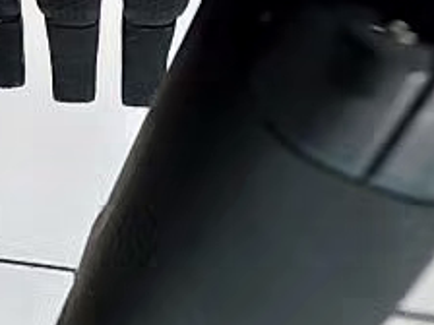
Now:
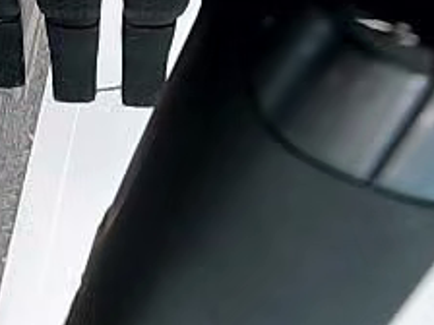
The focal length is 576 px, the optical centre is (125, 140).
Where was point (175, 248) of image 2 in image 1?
on the gripper
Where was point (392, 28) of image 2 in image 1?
on the gripper
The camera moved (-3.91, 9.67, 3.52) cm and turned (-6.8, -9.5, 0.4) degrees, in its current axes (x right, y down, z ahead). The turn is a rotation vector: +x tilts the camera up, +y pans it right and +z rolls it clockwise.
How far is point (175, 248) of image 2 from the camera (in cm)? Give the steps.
In image 1: it moves with the camera, so can't triangulate
Depth ≈ 5.2 cm
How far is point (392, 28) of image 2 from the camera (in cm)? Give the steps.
In image 1: it moves with the camera, so can't triangulate
Depth ≈ 4.2 cm
